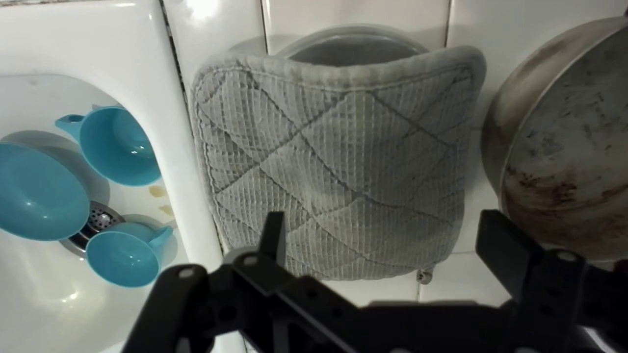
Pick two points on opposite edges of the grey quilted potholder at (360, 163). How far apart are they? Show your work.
Physical span ≈ 16.2 cm
Endpoints: (202, 168), (465, 161)
Span in the image = √((465 - 202)² + (168 - 161)²) = 263 px
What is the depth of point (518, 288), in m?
0.13
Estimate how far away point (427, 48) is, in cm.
22.1
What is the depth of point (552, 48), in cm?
20.7
